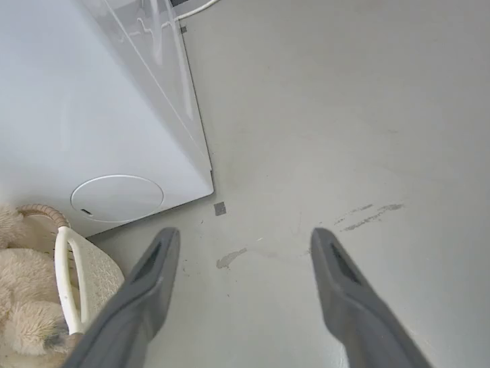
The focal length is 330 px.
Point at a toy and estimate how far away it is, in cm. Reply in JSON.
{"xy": [1, 295], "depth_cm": 30.7}
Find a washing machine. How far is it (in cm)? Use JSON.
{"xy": [42, 100], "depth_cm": 27.7}
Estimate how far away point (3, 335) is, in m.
0.312
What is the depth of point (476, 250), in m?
0.373
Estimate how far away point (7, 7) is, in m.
0.211
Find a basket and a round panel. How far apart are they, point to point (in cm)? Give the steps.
Basket: at (98, 276), depth ≈ 37.3 cm
Round panel: at (116, 197), depth ≈ 42.1 cm
Offset in the image plane ≈ 9.2 cm
Depth offset = 42.1 − 37.3 = 4.8 cm
Distance = √(offset in the image plane² + depth offset²) = √(9.2² + 4.8²) = 10.4 cm
